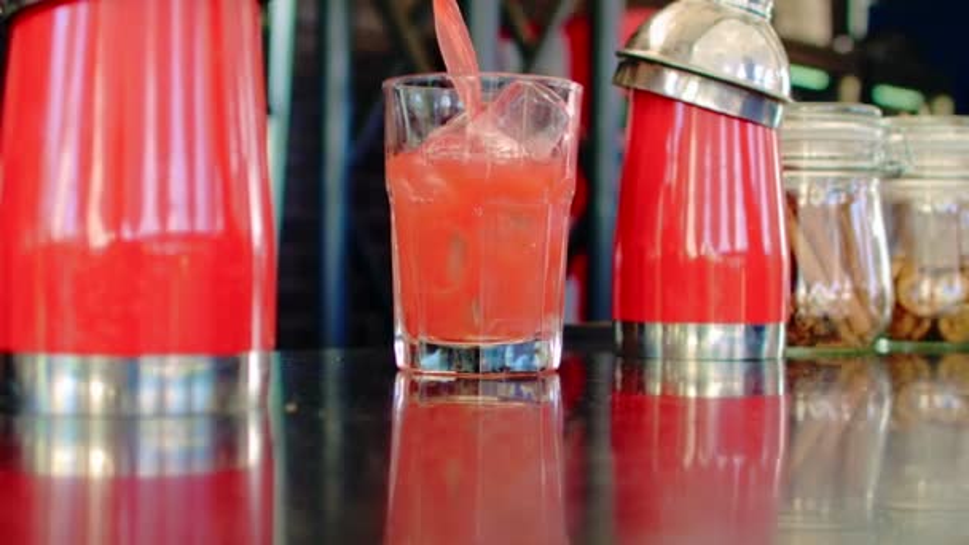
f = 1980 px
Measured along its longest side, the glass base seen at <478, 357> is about 72 mm.
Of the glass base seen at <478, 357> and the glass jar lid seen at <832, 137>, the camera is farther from the glass jar lid.
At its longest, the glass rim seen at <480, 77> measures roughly 87 mm.
